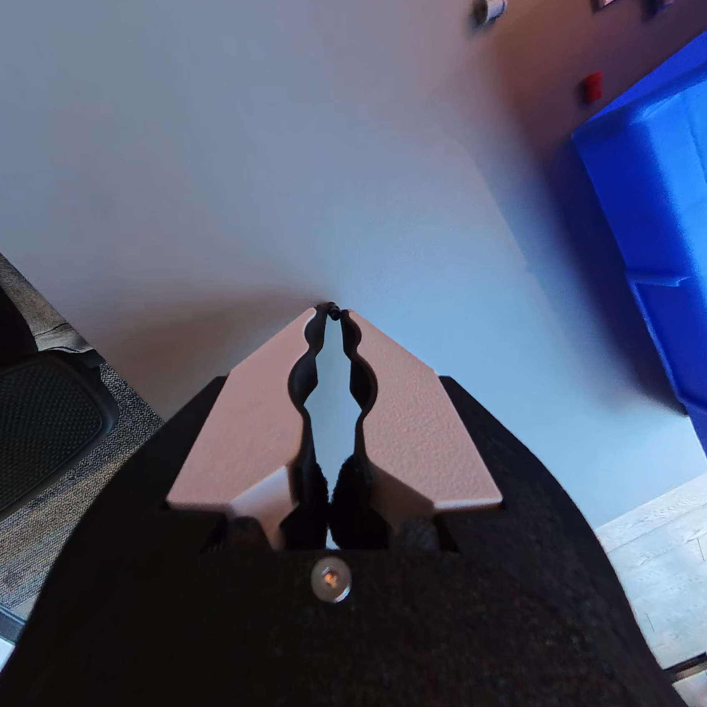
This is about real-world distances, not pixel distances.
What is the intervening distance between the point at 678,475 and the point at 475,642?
10.67 inches

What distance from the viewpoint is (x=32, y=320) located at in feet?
0.93

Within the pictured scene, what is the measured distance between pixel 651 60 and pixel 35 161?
25.2 centimetres

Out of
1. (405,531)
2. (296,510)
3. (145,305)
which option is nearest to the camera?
(405,531)

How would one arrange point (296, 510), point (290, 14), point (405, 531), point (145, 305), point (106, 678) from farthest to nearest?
point (296, 510), point (145, 305), point (290, 14), point (405, 531), point (106, 678)

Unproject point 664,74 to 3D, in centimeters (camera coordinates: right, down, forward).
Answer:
(11.6, -10.5, 13.0)

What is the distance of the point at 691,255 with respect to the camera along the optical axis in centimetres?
12.0

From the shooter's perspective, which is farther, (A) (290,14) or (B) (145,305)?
(B) (145,305)

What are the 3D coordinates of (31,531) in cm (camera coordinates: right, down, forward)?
(-100.2, 55.0, 100.3)

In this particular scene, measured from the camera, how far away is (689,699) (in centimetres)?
190.4

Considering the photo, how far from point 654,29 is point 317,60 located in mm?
136

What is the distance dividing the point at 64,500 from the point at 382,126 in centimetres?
133.6

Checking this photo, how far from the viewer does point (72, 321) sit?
0.15m

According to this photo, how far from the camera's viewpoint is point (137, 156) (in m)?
0.13

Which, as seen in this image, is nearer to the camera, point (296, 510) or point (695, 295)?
point (695, 295)

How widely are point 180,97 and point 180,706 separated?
0.17 metres

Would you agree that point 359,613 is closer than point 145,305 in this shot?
Yes

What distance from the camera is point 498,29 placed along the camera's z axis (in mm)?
131

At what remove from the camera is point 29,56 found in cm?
11.3

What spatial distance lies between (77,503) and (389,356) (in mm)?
1313

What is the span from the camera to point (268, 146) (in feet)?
0.44

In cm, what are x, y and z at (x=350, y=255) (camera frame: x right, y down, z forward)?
(-0.2, -4.6, 15.4)

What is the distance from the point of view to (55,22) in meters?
0.11
